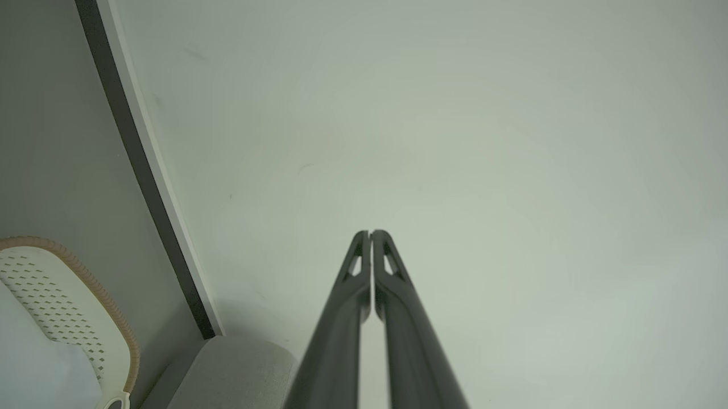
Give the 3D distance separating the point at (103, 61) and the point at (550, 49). 79.6 cm.
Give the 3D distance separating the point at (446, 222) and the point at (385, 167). 19.3 cm.
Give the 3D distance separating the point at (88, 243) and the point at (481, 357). 100.7 cm.
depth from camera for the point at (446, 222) 63.2 cm.
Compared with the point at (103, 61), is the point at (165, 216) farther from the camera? Yes.
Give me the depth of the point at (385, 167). 57.3 cm.
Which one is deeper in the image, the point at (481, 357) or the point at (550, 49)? The point at (481, 357).
